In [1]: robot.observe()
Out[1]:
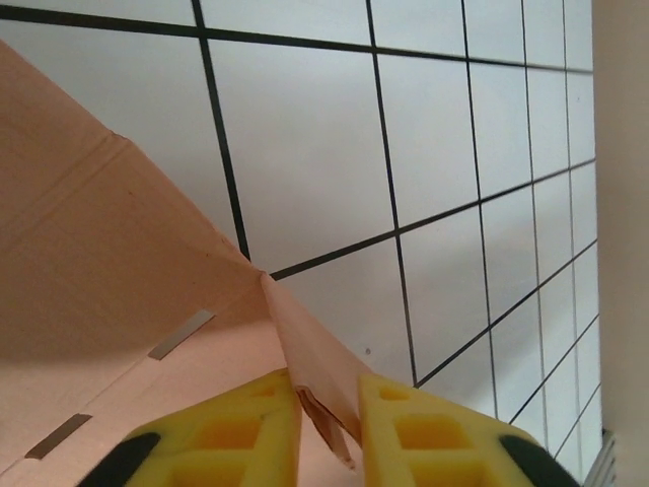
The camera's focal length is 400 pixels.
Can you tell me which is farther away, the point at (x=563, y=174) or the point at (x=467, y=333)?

point at (x=563, y=174)

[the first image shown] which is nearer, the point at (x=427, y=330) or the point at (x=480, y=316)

point at (x=427, y=330)

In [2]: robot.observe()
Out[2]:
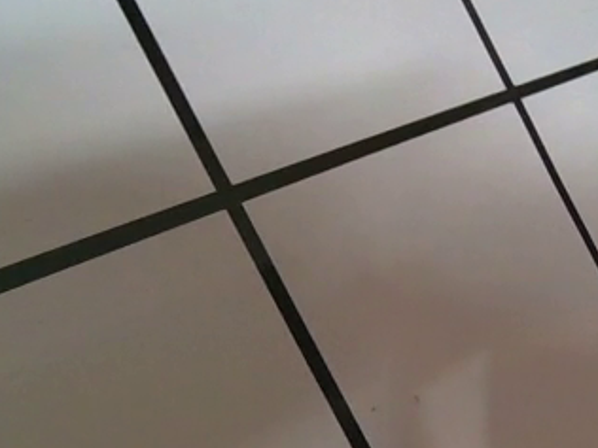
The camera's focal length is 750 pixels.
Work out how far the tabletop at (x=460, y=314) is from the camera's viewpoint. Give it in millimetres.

175

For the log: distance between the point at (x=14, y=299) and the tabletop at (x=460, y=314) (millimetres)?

97

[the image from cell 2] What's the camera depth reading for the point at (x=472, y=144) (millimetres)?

198

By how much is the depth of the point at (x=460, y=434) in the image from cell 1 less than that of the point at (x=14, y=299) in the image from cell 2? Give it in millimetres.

64

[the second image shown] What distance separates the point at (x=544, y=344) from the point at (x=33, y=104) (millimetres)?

129

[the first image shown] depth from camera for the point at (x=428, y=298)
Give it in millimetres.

258

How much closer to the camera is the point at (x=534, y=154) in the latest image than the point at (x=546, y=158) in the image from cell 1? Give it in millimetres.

170

